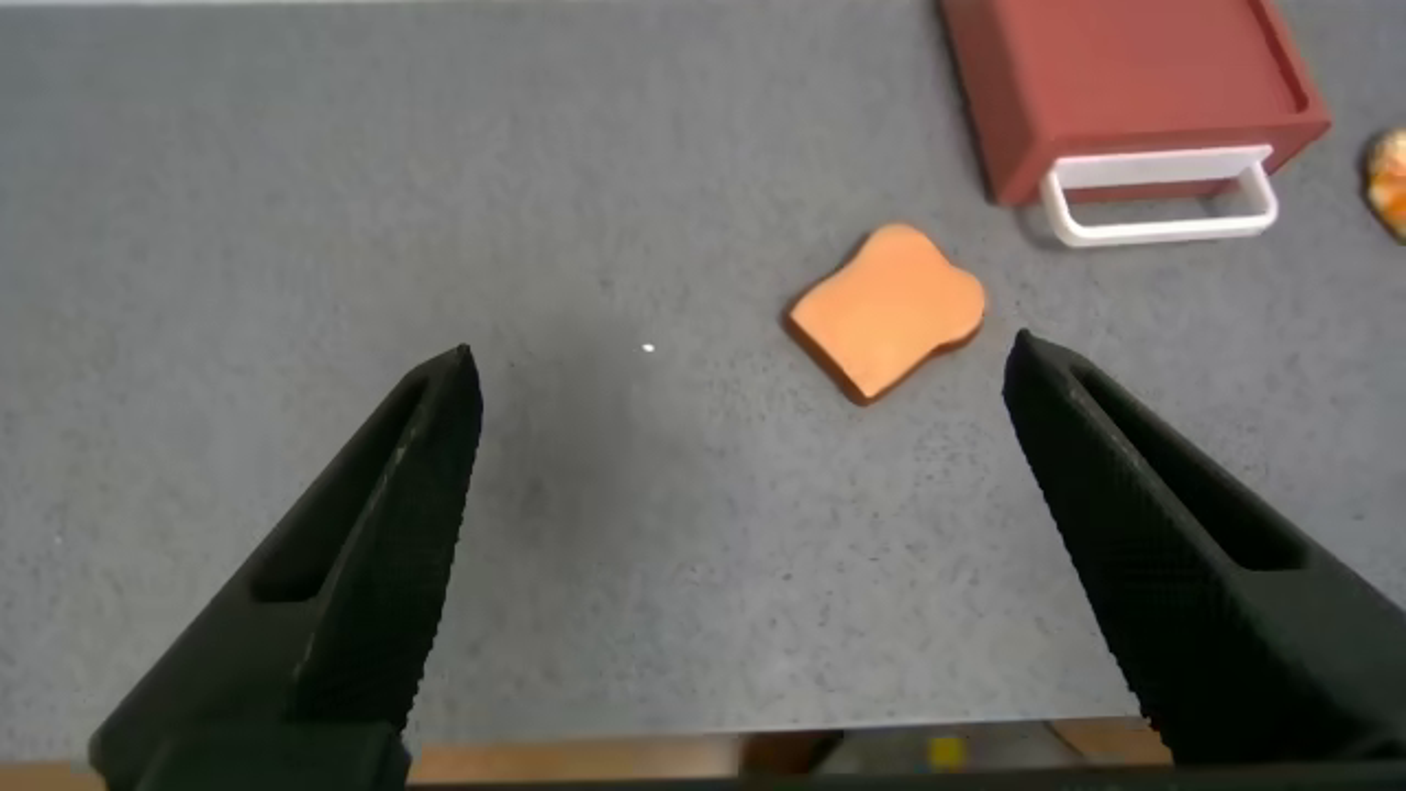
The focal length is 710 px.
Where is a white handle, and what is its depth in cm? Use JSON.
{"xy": [1202, 163], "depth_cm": 47.6}
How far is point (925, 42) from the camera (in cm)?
57.2
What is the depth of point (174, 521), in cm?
43.1
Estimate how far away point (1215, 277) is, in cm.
50.2
